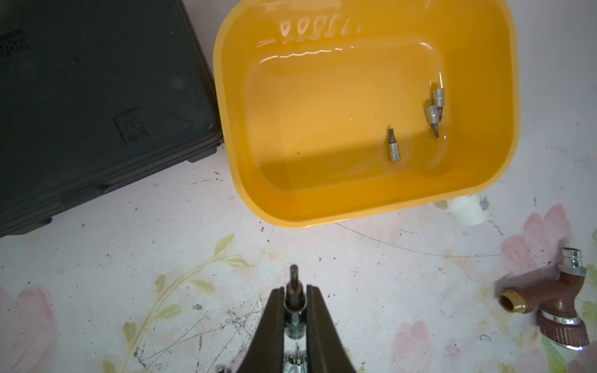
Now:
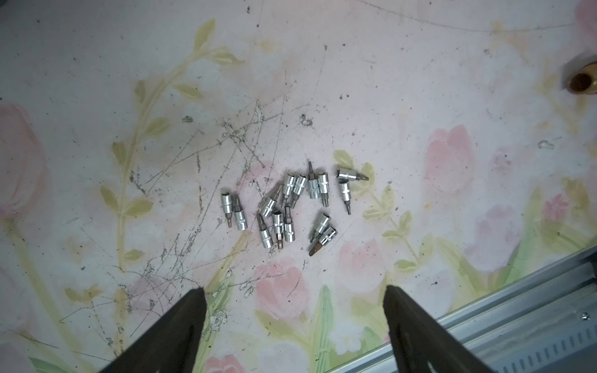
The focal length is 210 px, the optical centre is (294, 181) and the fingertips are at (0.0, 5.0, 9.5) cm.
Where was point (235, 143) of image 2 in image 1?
[236, 327]
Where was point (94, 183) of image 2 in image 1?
[98, 357]
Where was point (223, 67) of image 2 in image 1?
[235, 268]
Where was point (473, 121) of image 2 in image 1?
[430, 318]
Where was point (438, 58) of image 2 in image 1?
[405, 271]
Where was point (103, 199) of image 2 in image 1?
[103, 370]
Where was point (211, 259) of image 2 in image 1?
out of view
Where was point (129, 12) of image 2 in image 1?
[164, 223]
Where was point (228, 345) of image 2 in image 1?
out of view
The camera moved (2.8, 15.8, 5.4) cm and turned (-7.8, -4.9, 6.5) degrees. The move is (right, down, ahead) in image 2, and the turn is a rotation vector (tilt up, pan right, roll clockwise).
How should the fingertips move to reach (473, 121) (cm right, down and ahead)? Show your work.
In image 1: (430, 318)
Lens distortion: small, but non-square pixels can throw off triangulation
Depth by eye ~ 20.8 cm
Right of the camera ~ 17.8 cm
Down from the camera ~ -5.6 cm
Offset = (right, down, depth) - fingertips = (17.8, -5.6, 20.8) - (0.0, 5.0, 9.5) = (17.8, -10.6, 11.3) cm
Is that point where the fingertips would close? no
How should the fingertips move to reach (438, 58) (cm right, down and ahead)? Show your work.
In image 1: (405, 271)
Lens distortion: small, but non-square pixels can throw off triangulation
Depth by eye ~ 19.5 cm
Right of the camera ~ 13.4 cm
Down from the camera ~ -10.8 cm
Offset = (right, down, depth) - fingertips = (13.4, -10.8, 19.5) - (0.0, 5.0, 9.5) = (13.4, -15.8, 10.0) cm
Is that point where the fingertips would close? no
